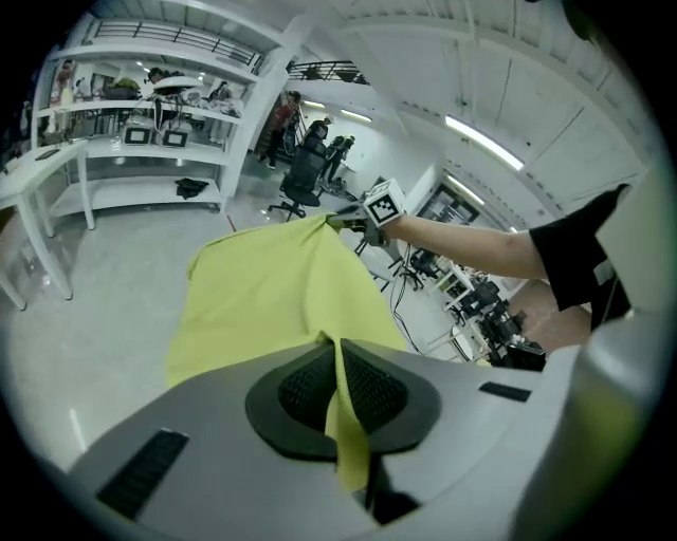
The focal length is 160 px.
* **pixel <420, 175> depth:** 346 cm.
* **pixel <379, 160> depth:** 392 cm.
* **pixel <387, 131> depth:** 354 cm.
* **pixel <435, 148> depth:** 305 cm.
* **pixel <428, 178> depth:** 374 cm.
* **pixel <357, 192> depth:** 447 cm.
